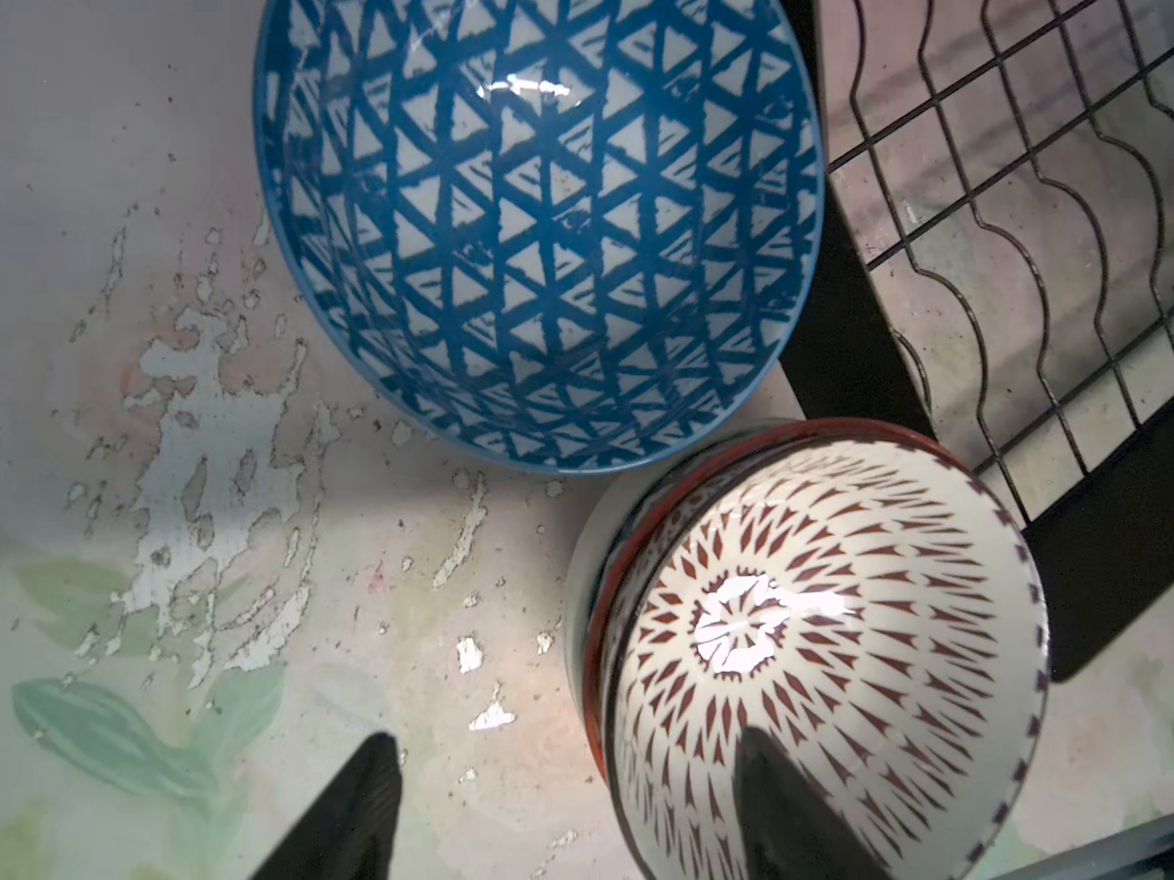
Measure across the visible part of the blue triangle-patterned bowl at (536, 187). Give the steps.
Physical size ≈ 11.5 cm
Opposite edges: (265, 191), (822, 191)
Size in pixels = 822 − 265 = 557 px
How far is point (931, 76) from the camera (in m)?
0.219
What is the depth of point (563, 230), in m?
0.156
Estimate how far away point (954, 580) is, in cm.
14.6
